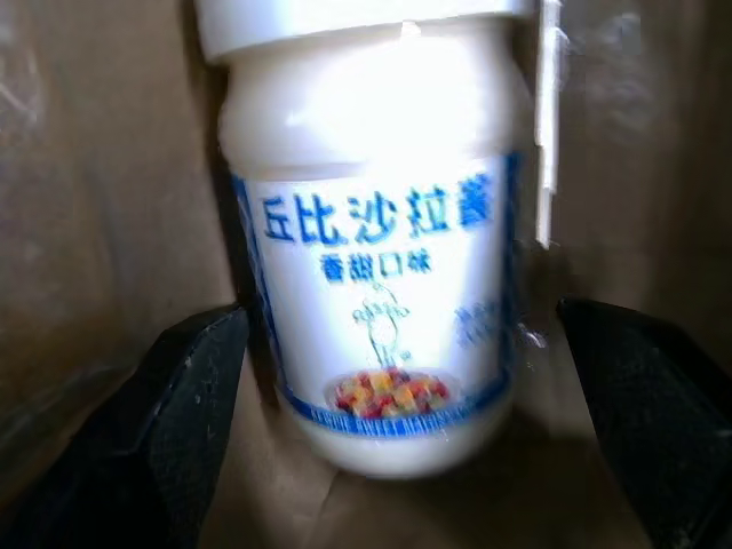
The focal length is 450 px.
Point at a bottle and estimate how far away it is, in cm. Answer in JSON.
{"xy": [372, 125], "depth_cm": 7.2}
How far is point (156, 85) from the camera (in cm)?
8.2
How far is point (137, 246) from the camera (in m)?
0.09
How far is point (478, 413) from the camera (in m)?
0.10
